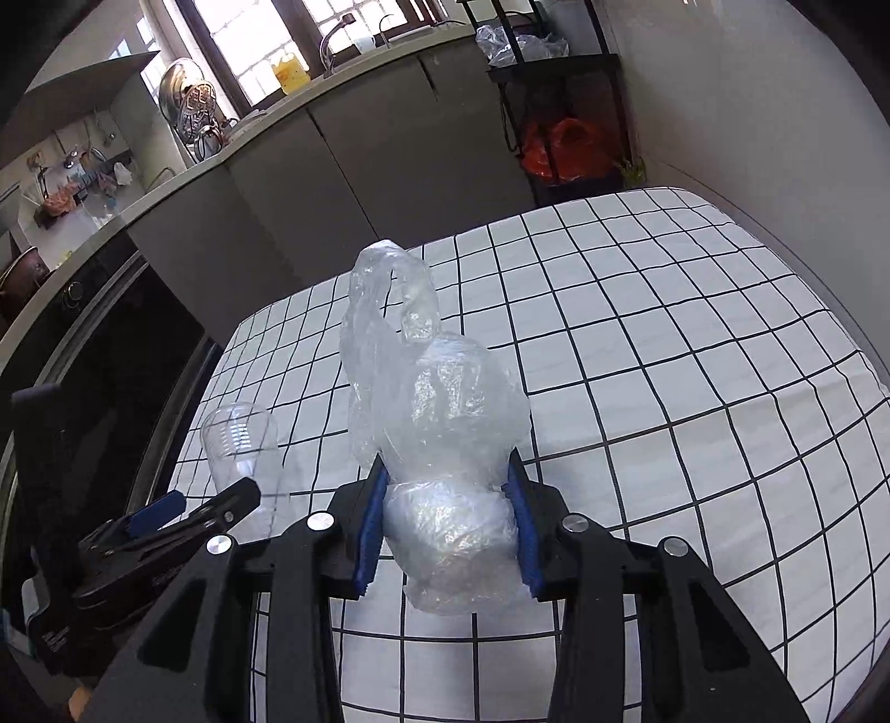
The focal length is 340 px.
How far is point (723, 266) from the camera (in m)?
0.21
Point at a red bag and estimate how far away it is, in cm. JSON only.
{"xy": [579, 144], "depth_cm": 53.1}
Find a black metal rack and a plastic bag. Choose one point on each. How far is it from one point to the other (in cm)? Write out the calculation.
Black metal rack: pixel (535, 91), depth ≈ 67.7 cm
Plastic bag: pixel (434, 402), depth ≈ 10.2 cm
Difference across the image ≈ 85.0 cm
Depth difference = 67.7 - 10.2 = 57.5 cm
Total distance = √(difference across the image² + depth difference²) = √(85.0² + 57.5²) = 102.6 cm
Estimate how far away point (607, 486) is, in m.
0.16
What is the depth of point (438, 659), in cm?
12.8
